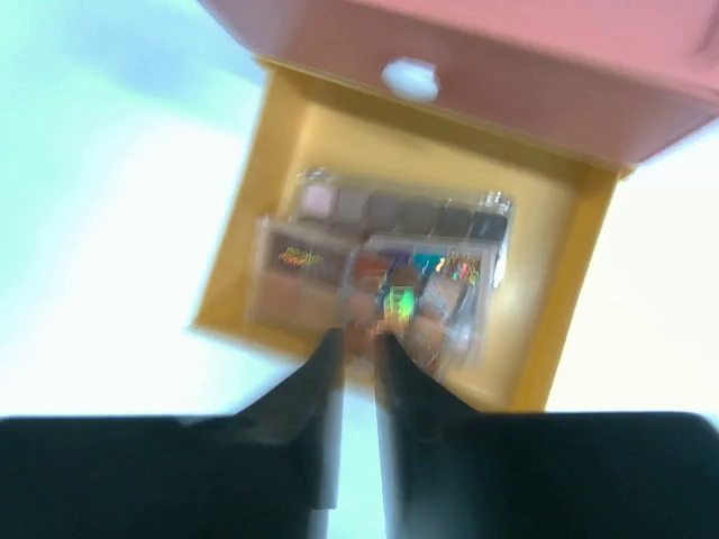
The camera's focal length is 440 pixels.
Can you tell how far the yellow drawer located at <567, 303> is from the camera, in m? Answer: The distance from the camera to the yellow drawer located at <567, 303> is 0.228 m.
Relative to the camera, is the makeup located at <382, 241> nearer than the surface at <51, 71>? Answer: Yes.
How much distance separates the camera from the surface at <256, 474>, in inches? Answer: The surface at <256, 474> sits 1.7 in from the camera.
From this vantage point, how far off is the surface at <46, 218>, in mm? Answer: The distance between the lens and the surface at <46, 218> is 327 mm.
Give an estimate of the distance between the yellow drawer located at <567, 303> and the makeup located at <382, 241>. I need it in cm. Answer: The straight-line distance between the yellow drawer located at <567, 303> and the makeup located at <382, 241> is 10.6 cm.
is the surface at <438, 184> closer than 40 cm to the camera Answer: Yes.
